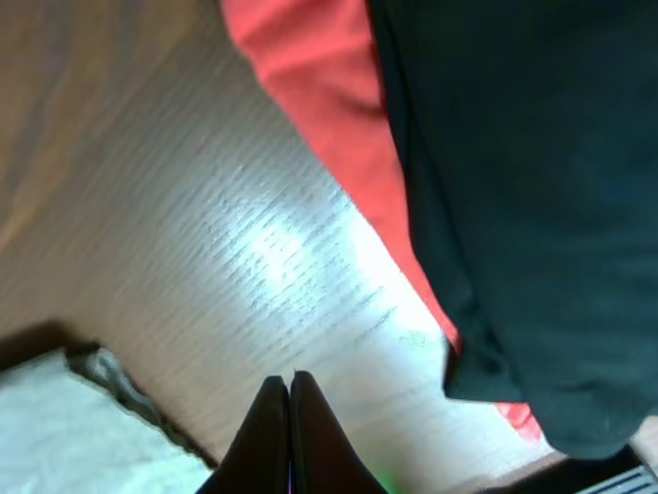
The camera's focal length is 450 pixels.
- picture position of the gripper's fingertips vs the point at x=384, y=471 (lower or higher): higher
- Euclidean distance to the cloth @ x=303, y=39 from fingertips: 120 mm
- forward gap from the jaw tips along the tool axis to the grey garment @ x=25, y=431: 123 mm
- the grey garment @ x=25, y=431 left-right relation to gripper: left
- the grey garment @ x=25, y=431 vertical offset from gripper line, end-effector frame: down: 143 mm
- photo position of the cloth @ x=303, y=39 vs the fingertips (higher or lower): higher
